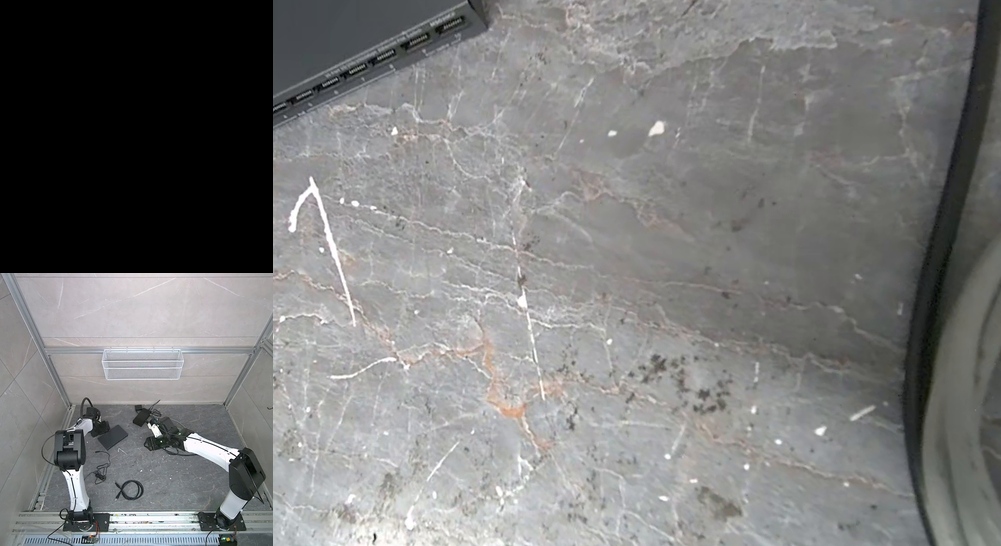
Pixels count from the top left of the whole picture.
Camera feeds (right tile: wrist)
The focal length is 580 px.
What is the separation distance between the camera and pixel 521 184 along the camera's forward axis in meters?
0.229

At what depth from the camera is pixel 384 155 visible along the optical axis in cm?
23.8

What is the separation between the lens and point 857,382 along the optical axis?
0.207 m

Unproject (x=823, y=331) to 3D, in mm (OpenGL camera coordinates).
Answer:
(57, -18, -209)

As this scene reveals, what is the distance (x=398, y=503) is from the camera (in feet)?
0.703

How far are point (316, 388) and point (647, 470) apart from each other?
14.3cm

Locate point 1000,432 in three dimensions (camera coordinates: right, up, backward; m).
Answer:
(0.101, -0.044, -0.201)

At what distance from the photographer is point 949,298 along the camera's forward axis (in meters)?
0.206

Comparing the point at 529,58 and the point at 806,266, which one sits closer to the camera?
the point at 806,266

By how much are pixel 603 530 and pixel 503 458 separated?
1.71 inches

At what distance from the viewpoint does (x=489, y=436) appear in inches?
8.44

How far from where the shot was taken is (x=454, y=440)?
8.49 inches

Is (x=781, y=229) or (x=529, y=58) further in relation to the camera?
(x=529, y=58)

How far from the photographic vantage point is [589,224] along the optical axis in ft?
0.732

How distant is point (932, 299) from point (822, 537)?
0.076 m

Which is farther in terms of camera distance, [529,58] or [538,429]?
[529,58]

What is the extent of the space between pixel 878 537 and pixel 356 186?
8.99 inches

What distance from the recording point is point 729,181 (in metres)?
0.220

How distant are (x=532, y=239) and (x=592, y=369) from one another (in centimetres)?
5.3

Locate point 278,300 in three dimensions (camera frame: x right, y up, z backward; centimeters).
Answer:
(-16.4, -1.2, -23.3)

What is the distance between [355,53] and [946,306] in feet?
0.740
